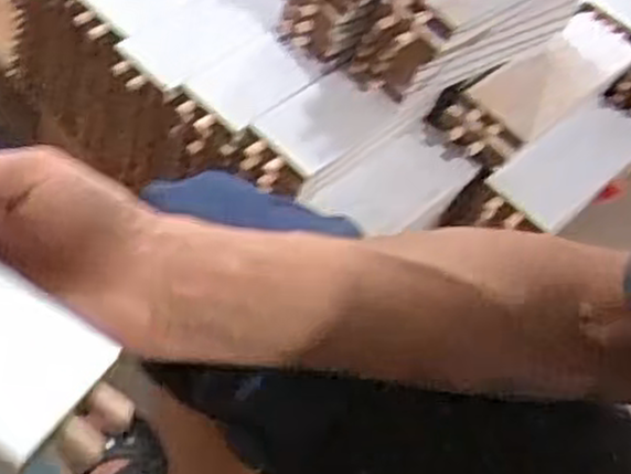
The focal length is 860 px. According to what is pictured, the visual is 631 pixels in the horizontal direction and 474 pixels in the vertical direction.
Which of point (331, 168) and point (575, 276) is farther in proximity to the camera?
point (331, 168)

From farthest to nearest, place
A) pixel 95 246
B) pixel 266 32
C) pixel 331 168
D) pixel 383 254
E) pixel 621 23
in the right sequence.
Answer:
pixel 621 23 > pixel 266 32 > pixel 331 168 > pixel 383 254 > pixel 95 246

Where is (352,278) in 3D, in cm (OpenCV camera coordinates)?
(1.5, 1.8, 39.5)

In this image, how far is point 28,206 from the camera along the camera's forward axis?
34.8 centimetres

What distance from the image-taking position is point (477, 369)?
1.385 ft

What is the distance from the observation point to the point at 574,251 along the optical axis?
44.2 centimetres

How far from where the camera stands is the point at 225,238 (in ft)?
1.265

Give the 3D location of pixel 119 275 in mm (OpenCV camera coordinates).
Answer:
(-82, 16, 355)

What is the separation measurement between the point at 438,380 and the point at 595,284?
0.085 meters

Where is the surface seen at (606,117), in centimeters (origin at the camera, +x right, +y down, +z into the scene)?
(26.6, -11.5, 85.3)

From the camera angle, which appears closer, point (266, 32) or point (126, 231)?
point (126, 231)

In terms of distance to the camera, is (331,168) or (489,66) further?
(489,66)

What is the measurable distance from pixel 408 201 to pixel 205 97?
20.8 cm

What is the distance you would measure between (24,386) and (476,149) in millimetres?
526

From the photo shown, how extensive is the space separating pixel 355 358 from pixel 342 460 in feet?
0.374

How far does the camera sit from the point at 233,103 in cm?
68.1

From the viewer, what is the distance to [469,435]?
50.8cm

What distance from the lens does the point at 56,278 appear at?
353mm

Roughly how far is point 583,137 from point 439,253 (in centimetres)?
47.5

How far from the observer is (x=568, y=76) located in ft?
2.618

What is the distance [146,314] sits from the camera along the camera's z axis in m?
0.361

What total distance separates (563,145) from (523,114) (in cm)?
9.7

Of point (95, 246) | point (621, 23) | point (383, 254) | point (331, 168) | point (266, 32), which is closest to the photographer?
point (95, 246)
